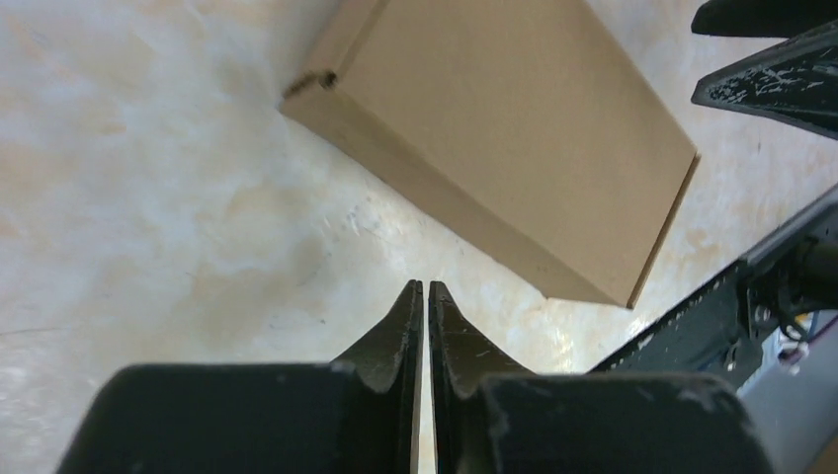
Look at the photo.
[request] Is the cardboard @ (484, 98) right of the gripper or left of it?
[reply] right
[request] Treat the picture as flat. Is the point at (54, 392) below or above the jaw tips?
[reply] below
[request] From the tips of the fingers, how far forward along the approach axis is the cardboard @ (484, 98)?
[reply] ~5.2 cm
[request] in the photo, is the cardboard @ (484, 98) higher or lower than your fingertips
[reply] higher
